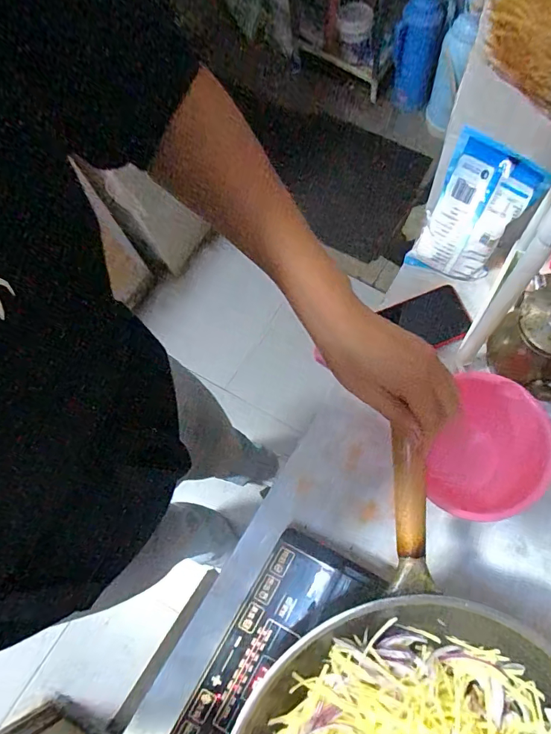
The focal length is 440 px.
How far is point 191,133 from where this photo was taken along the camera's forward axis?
293mm

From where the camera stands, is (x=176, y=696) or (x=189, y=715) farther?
(x=176, y=696)

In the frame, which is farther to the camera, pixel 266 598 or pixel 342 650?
pixel 266 598

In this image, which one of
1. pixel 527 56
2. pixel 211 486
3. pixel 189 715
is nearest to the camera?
pixel 527 56

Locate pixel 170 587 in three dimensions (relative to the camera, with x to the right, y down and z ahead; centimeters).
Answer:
(-28.5, 64.6, 122.2)

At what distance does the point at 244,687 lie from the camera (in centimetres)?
40.1

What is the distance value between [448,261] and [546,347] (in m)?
0.195

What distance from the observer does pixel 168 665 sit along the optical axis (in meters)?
0.472

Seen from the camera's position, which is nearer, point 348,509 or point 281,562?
point 281,562

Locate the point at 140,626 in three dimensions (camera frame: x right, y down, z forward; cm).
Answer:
(-36.4, 74.5, 119.9)

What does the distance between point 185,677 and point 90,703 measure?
88.7 cm

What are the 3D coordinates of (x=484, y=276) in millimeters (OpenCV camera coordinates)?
(296, -117, 587)

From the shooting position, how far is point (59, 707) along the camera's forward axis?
1.088m

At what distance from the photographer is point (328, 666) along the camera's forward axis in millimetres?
364

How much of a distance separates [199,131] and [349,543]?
42.7cm

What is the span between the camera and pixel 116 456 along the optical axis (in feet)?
1.417

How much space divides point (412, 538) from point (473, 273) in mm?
393

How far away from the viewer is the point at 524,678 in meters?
0.332

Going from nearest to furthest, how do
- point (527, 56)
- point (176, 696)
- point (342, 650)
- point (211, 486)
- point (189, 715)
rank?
point (527, 56), point (342, 650), point (189, 715), point (176, 696), point (211, 486)

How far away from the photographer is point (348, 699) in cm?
34.0

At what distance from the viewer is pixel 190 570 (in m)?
1.226

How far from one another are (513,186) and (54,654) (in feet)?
4.811

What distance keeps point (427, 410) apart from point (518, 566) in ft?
1.030
